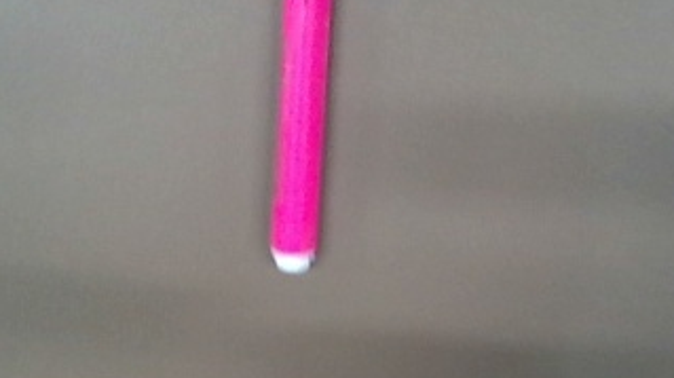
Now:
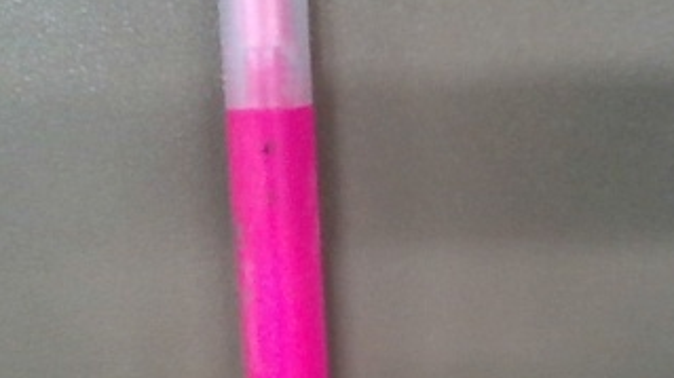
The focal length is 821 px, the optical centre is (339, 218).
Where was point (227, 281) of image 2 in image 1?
[270, 76]
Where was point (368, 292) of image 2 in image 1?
[348, 91]
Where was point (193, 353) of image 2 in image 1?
[246, 116]
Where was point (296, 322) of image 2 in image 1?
[308, 95]
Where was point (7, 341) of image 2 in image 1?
[141, 98]
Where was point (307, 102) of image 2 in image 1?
out of view
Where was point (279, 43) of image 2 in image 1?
out of view
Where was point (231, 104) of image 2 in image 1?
out of view
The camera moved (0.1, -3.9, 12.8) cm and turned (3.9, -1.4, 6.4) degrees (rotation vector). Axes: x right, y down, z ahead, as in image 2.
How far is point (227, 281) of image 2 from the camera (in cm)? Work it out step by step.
Same point in image 1: (270, 76)
Lens distortion: small
Corrected for the turn = (270, 76) rotated by (-3.9, 1.4, -6.4) degrees = (279, 140)
Parallax in y = 140 - 281 = -141 px
Pixels from centre = 140 - 218 = -78 px
Depth = (focal length * move down - pixels from centre * move ahead) / parallax = (821 * (-3.9) - (-78) * 12.8) / (-141) = (-3201.9 - (-998.4)) / (-141) = -2203.5 / (-141) = 15.6 cm
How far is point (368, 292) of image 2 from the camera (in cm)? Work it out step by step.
Same point in image 1: (348, 91)
Lens distortion: small
Corrected for the turn = (348, 91) rotated by (-3.9, 1.4, -6.4) degrees = (357, 146)
Parallax in y = 146 - 292 = -146 px
Pixels from centre = 146 - 218 = -72 px
Depth = (focal length * move down - pixels from centre * move ahead) / parallax = (821 * (-3.9) - (-72) * 12.8) / (-146) = (-3201.9 - (-921.6)) / (-146) = -2280.3 / (-146) = 15.6 cm
